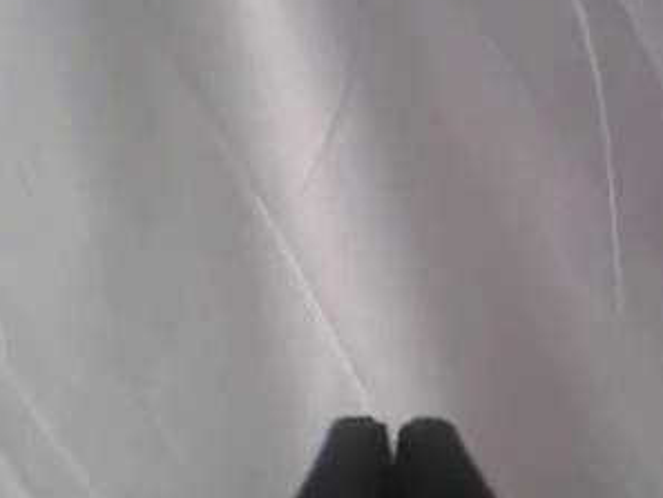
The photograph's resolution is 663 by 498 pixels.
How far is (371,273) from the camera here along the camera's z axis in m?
0.53

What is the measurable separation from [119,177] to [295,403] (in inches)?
5.66

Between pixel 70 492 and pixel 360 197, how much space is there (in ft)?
0.80

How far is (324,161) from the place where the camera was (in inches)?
20.48

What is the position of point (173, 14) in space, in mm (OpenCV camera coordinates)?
(-76, -113, 528)

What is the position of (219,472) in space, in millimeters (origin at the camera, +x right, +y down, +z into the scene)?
(-58, 117, 587)

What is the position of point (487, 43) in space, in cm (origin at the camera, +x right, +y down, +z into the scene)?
(6.9, -9.1, 48.0)

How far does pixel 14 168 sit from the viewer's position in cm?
57.0

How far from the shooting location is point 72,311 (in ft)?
1.92

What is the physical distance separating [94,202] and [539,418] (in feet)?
0.80

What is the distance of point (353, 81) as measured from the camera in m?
0.51

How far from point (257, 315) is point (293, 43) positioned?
13.8cm

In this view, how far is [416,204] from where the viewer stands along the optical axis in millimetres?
512

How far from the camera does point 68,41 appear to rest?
54.4 centimetres

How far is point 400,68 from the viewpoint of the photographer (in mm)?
497

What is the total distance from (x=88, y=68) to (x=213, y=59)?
2.61 inches

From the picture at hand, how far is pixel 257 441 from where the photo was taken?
1.884 feet

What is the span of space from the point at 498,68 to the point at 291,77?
98mm
